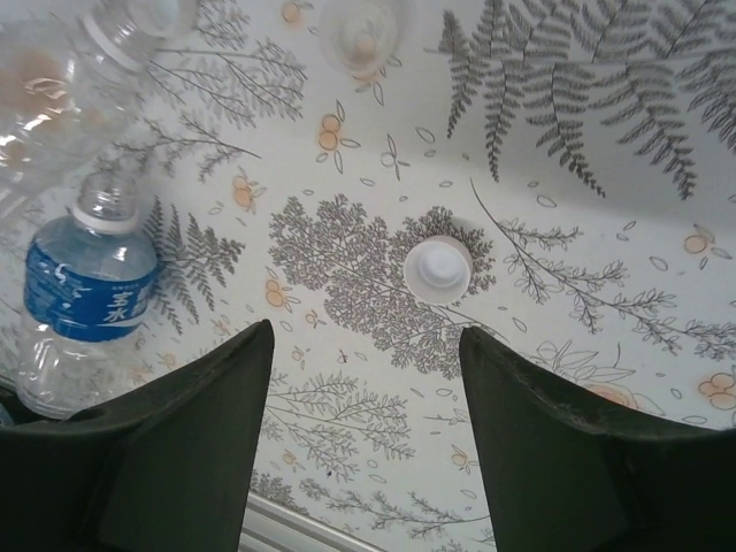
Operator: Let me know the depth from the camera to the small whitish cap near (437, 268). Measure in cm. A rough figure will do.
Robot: 21 cm
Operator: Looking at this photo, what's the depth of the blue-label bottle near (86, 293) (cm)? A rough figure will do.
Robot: 24 cm
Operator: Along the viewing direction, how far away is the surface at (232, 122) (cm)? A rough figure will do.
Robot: 23 cm
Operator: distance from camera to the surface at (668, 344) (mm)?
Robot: 193 mm
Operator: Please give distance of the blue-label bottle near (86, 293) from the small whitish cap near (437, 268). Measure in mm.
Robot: 183 mm
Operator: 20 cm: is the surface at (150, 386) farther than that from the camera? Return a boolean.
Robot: False
